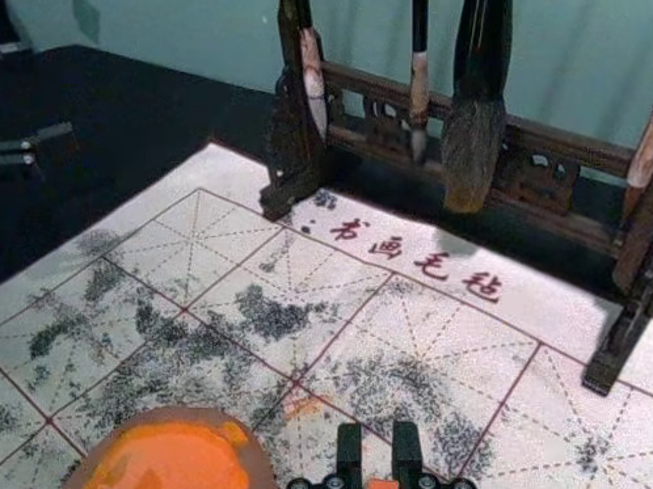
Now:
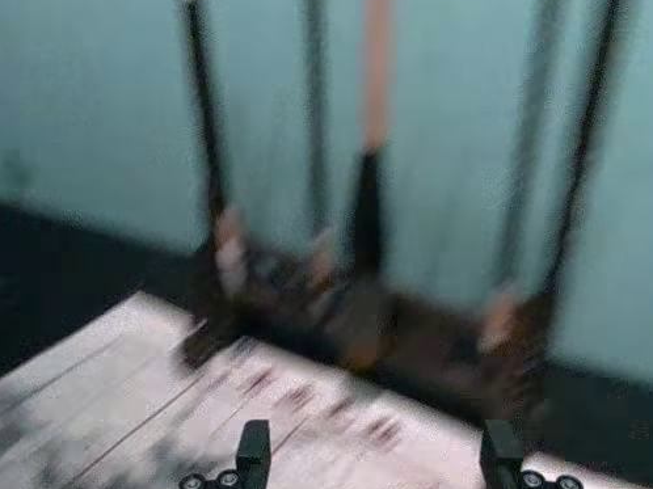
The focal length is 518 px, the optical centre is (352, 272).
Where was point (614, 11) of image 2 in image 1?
out of view
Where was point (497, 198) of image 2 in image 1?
[643, 5]
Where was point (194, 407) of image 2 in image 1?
[278, 258]
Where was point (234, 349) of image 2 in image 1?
[314, 201]
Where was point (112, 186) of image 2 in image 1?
[179, 25]
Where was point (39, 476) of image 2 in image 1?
[134, 320]
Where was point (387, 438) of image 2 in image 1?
[488, 293]
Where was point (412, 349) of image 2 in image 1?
[524, 194]
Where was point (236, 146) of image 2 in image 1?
out of view
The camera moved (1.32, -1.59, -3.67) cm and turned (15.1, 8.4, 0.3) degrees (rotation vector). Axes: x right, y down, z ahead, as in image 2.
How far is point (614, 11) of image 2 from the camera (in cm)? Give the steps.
Match in image 1: out of view, so can't triangulate
Depth by eye ≈ 19.8 cm
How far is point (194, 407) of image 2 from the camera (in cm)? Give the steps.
Match in image 1: (278, 258)
Lens distortion: small
Corrected for the turn = (278, 258) rotated by (-15.1, -8.4, -0.3) degrees = (195, 400)
Shift in y = 400 - 407 = -7 px, too small to triangulate
Depth by eye ≈ 37.7 cm
